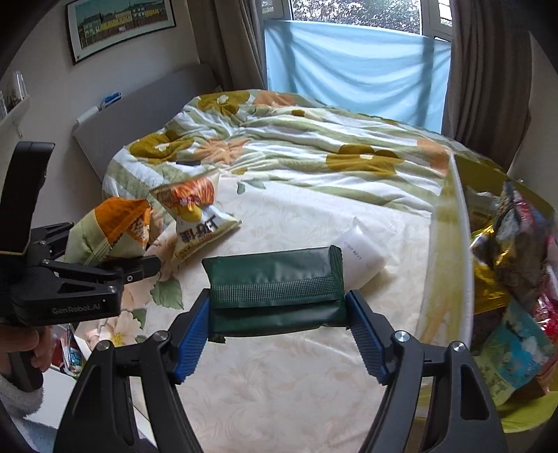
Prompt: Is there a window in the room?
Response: Yes, there is a window at the back of the room.

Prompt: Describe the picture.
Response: A black gripper holds a dark green packet over a bed with floral bedding, with more packets on the bed, a box of packets on the right and another gripper on the left.

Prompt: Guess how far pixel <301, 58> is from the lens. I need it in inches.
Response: Close to 42.5 in.

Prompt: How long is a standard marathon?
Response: About 42.2 kilometres.

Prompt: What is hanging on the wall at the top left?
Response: It is a framed picture.

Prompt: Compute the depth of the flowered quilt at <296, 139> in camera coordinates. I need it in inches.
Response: It's 33.1 in away.

